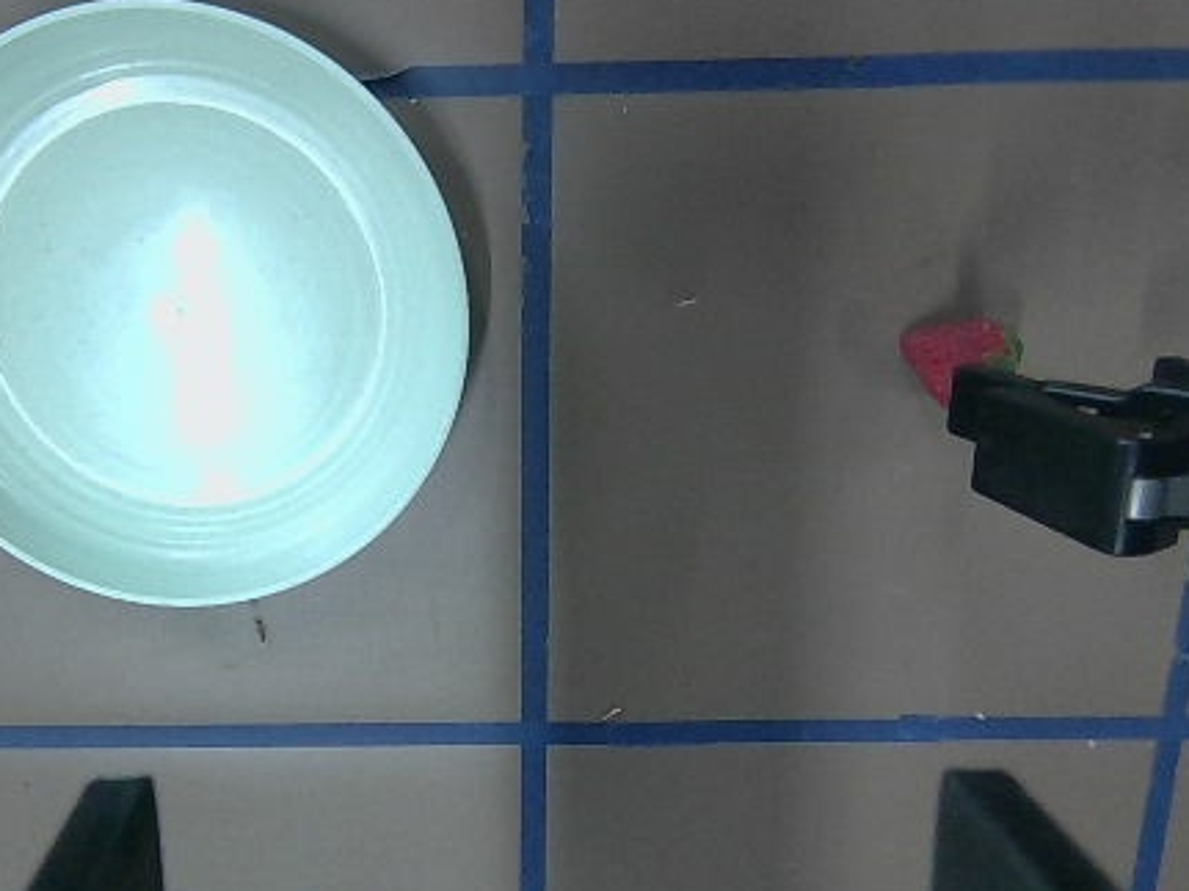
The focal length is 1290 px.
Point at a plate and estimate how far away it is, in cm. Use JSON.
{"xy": [164, 288], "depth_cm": 43.2}
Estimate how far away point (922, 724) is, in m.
0.485
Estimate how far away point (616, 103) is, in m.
0.415
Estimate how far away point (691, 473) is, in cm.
45.5
